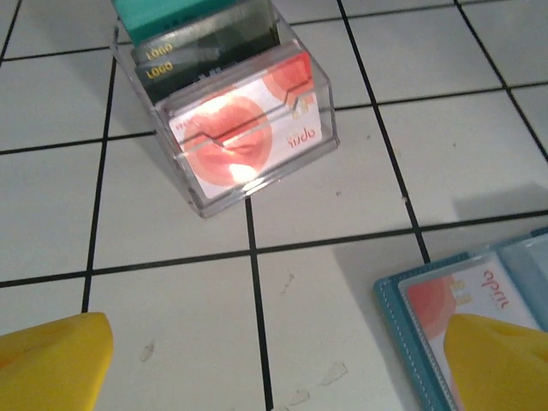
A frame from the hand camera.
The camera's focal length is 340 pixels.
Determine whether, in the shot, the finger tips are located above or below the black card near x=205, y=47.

below

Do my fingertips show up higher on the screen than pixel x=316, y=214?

no

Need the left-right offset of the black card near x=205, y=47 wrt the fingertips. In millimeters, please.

left 42 millimeters

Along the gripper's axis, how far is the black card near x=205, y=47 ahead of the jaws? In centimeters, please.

approximately 15.2 centimeters

